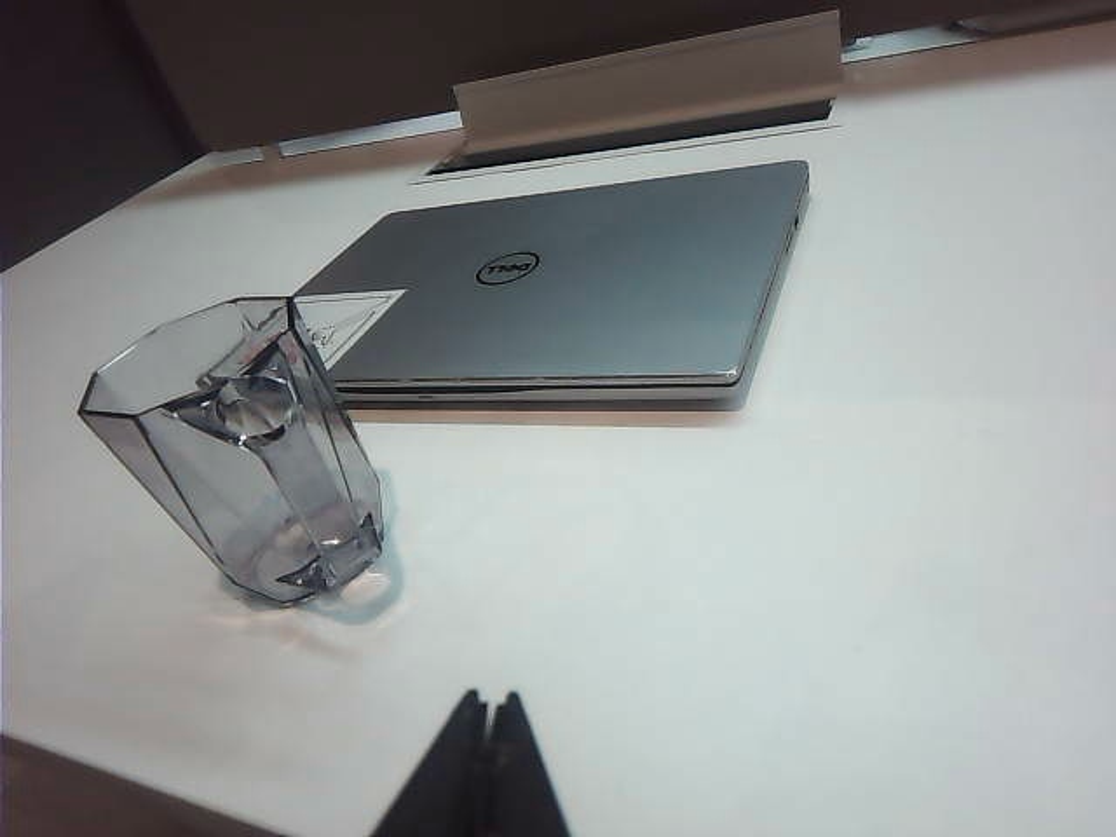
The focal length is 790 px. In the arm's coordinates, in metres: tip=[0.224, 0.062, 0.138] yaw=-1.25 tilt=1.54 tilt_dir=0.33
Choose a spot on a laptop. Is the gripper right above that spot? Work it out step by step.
Laptop: pixel (595, 278)
Going straight down, the gripper lands: below the picture
Offset right in the picture ~ -0.007 m
Offset up in the picture ~ 0.343 m
Picture right, in the arm's axes = (cos(yaw), sin(yaw)) = (cos(-1.25), sin(-1.25)) = (0.315, -0.949)
Picture up, in the arm's axes = (-sin(yaw), cos(yaw)) = (0.949, 0.315)
Move = offset right * picture right + offset up * picture up = -0.007 * (0.315, -0.949) + 0.343 * (0.949, 0.315) = (0.323, 0.115) m
Goal = tip + move = (0.224, 0.062) + (0.323, 0.115) = (0.547, 0.177) m
Length of the move = sqrt(0.323**2 + 0.115**2) = 0.343 m
Lined up (within 0.02 m)? 0.343 >= 0.02, so no
